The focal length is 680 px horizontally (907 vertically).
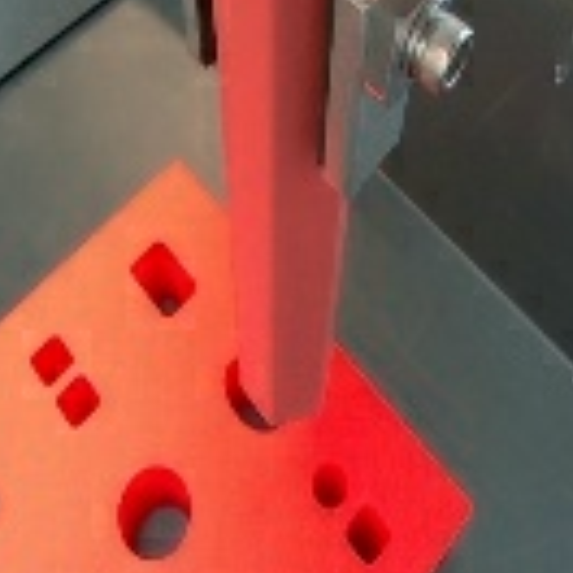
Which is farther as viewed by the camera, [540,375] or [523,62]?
[540,375]

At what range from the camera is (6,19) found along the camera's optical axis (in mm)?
493

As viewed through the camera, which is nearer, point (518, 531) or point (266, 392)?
point (266, 392)

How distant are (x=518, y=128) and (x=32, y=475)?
0.298 meters

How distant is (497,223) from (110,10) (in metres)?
0.324

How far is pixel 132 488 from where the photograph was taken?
346mm

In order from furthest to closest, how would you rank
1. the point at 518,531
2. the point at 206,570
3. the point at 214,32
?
1. the point at 518,531
2. the point at 206,570
3. the point at 214,32

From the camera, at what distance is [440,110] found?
42.0 centimetres

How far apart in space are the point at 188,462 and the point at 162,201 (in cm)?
12.4

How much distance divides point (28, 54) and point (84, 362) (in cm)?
23.5

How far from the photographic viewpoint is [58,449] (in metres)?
0.345

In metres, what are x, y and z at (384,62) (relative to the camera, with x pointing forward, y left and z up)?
(0.112, -0.016, 0.028)

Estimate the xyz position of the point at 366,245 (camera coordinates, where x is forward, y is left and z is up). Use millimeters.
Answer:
(460, -54, 21)

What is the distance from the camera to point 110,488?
33.9 centimetres

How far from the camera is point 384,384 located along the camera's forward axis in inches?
16.63

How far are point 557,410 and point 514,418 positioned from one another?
0.028 m

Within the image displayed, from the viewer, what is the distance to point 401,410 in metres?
0.416

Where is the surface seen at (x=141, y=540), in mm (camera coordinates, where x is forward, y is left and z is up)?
(367, 78, -102)

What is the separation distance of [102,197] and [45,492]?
0.178 metres

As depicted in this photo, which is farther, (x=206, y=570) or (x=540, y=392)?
(x=540, y=392)

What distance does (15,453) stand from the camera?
1.123 ft

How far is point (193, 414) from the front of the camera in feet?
1.168

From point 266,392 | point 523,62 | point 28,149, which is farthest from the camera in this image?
point 28,149
